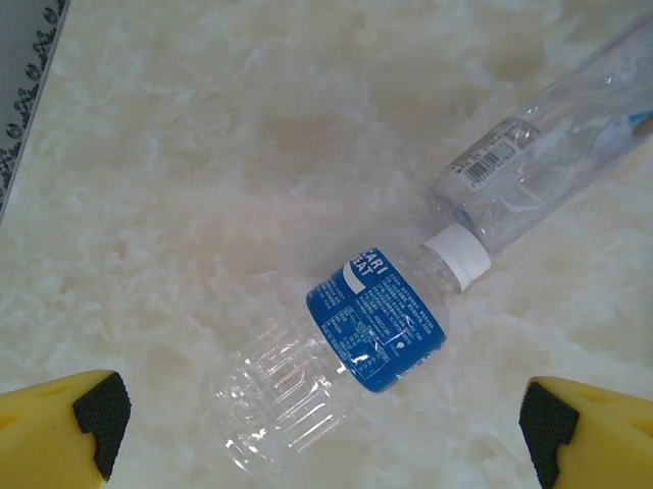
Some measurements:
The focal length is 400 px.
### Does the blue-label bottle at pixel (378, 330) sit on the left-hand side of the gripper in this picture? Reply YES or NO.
NO

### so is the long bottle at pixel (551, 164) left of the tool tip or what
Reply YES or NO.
NO

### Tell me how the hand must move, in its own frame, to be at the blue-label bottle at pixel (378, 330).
0.025 m right, 0.042 m down and 0.079 m forward

